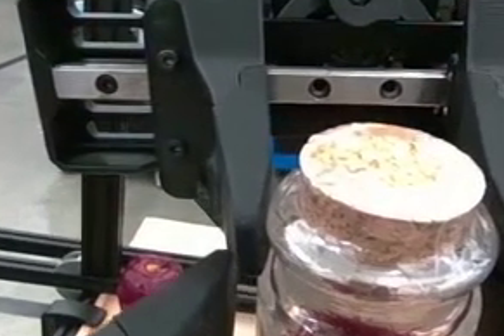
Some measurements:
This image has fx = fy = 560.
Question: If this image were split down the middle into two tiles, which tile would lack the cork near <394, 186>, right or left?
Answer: left

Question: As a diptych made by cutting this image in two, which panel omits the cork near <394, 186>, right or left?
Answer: left

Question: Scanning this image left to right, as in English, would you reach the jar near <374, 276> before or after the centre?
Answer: after

